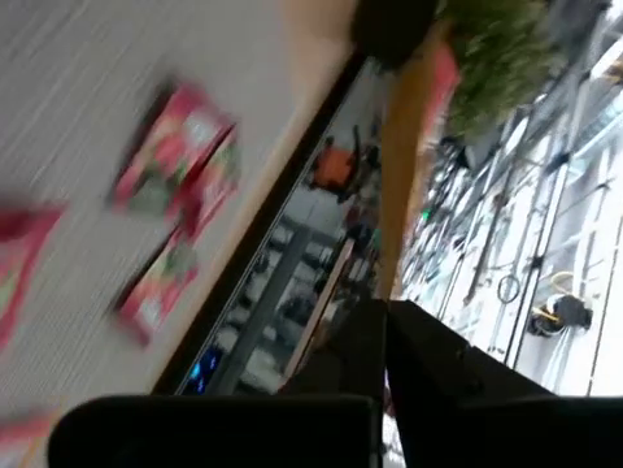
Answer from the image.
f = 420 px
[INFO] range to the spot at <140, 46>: 19 cm
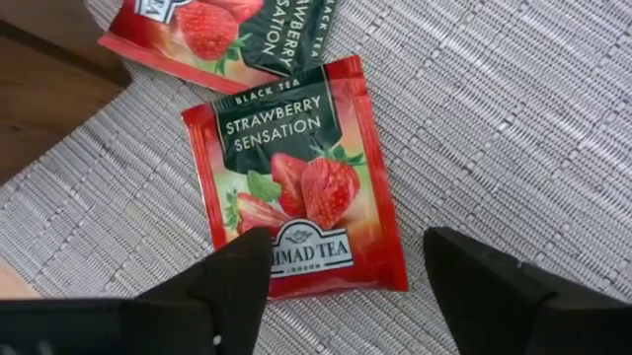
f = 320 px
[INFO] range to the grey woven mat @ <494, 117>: 12 cm
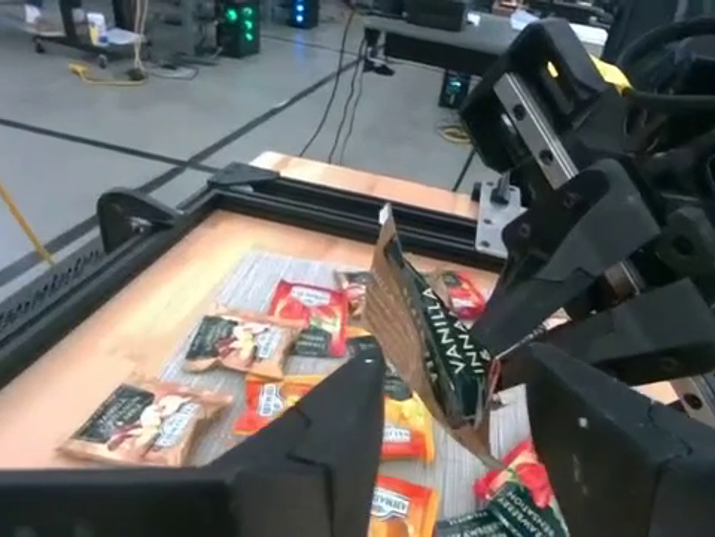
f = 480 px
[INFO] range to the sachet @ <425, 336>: 14 cm
